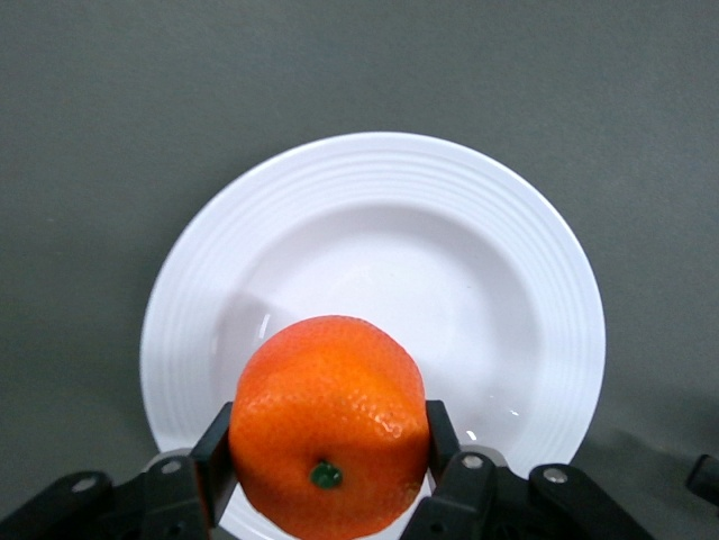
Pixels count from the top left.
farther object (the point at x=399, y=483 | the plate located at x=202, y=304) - the plate located at x=202, y=304
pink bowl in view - 0
